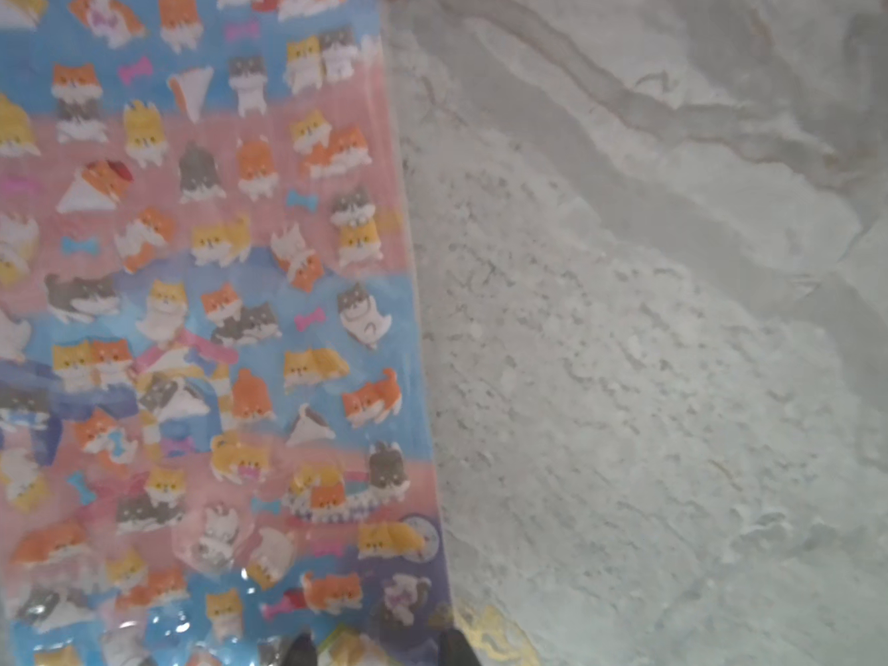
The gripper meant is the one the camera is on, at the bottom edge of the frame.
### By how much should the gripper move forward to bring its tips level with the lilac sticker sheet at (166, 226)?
3.7 centimetres

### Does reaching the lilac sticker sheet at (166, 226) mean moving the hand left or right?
left

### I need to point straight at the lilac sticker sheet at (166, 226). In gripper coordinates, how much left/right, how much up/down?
4.5 centimetres left, 7.6 centimetres up

